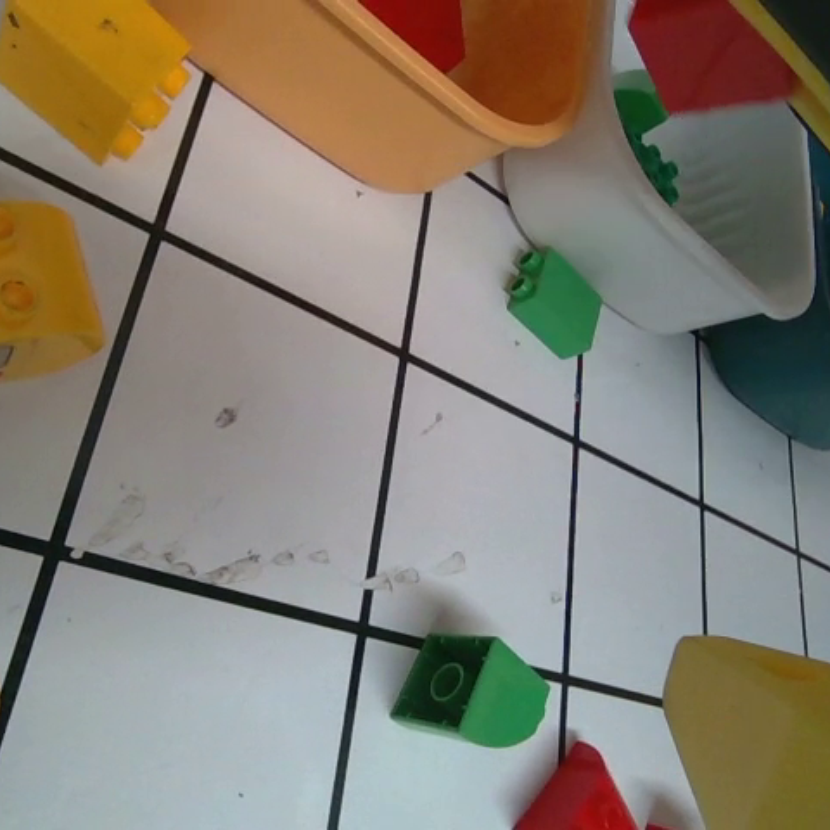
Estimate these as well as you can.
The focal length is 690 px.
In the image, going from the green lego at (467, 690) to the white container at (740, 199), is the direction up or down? up
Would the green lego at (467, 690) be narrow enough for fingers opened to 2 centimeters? no
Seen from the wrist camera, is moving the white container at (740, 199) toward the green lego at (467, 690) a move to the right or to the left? left
